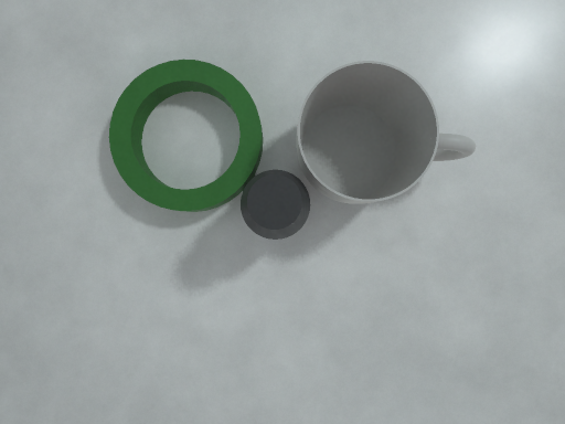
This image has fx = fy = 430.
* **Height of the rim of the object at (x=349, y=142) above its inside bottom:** 7.3 cm
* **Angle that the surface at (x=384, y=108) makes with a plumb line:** 6°
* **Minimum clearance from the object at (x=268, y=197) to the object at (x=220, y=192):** 0.6 cm
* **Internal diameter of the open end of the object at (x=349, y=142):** 7.9 cm
